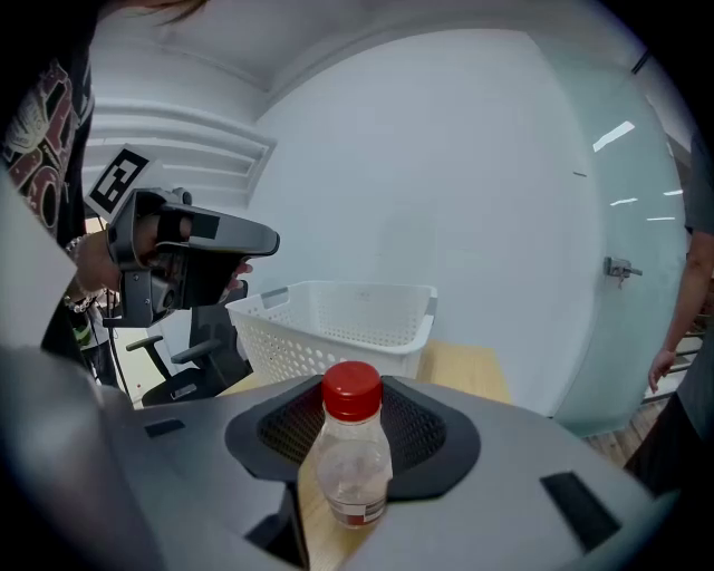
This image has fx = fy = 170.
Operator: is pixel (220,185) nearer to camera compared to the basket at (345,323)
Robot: No.
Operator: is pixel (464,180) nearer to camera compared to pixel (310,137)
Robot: Yes.
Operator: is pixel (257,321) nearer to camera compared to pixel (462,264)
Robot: Yes.
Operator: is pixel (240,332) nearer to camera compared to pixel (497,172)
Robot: Yes.
